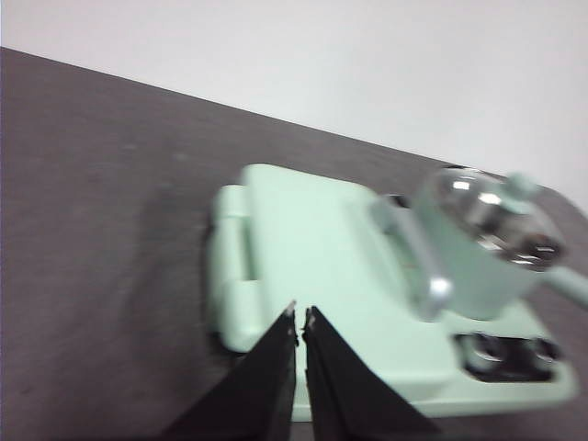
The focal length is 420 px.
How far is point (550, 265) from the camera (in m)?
0.404
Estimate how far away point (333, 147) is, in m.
0.766
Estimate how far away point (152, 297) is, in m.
0.378
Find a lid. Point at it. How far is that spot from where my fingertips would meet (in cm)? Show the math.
Where the fingertips would meet: pixel (304, 321), depth ≈ 12.3 cm
Lid: pixel (492, 209), depth ≈ 42.9 cm
Forward = object depth − fingertip depth = 42.9 − 12.3 = 30.6 cm
Right of the fingertips ≈ 19.5 cm
Down from the fingertips ≈ -4.2 cm
Straight-line distance = √(forward² + right² + down²) = √(30.6² + 19.5² + (-4.2)²) = 36.5 cm
